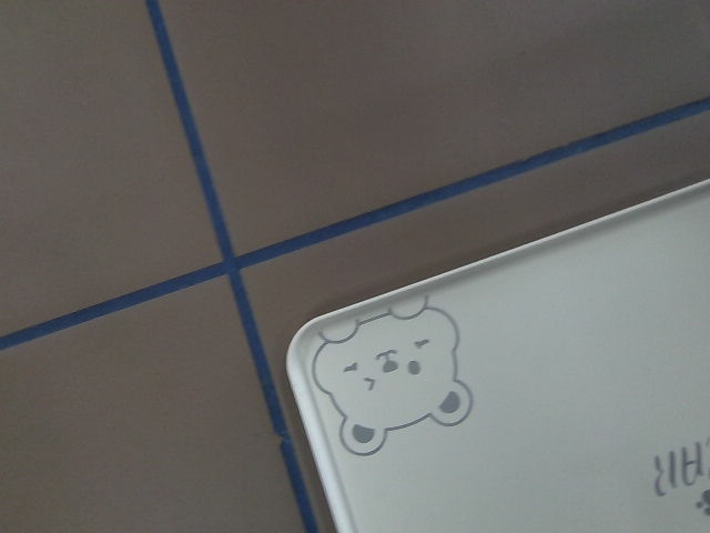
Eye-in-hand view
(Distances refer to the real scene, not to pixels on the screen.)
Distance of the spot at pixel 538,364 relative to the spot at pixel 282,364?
Just about 0.192 m.
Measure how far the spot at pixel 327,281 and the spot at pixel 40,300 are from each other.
Estimated: 0.222 m.
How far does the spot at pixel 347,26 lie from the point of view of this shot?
Approximately 0.399 m.
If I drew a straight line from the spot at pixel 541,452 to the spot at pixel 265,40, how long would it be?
Somewhere around 0.377 m.
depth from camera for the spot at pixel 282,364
Looks like 0.391 m.
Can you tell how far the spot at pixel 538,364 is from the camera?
0.386 m.
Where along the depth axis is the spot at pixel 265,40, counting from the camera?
Its depth is about 0.400 m.
